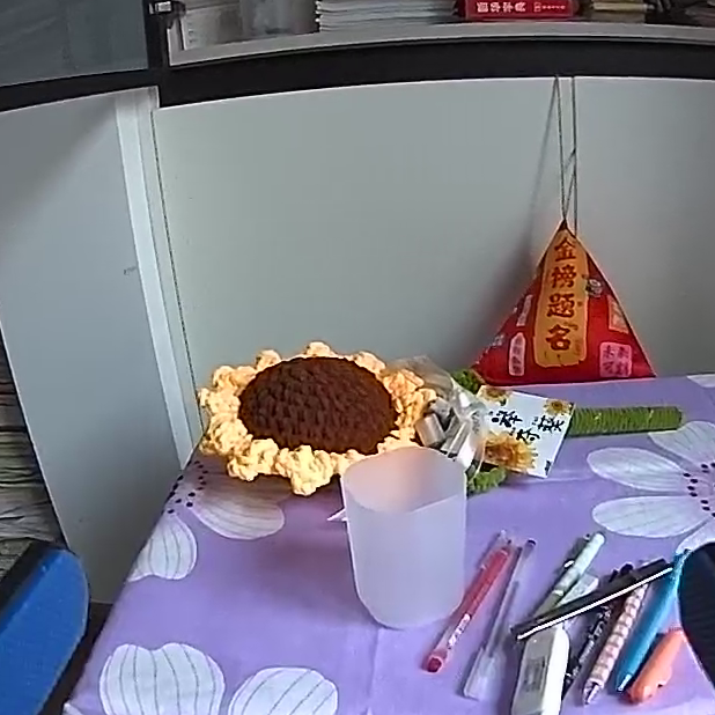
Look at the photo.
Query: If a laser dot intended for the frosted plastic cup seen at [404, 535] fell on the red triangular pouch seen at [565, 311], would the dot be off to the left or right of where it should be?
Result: right
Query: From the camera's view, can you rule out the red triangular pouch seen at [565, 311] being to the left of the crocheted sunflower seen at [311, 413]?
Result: yes
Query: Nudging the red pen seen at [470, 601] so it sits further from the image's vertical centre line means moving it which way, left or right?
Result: right
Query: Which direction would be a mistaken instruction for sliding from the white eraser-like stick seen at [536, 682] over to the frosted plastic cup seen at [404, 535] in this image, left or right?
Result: right
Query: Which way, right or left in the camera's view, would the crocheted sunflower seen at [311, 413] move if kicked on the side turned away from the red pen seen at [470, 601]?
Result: right
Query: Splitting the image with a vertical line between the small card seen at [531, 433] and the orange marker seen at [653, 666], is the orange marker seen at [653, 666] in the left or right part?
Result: right
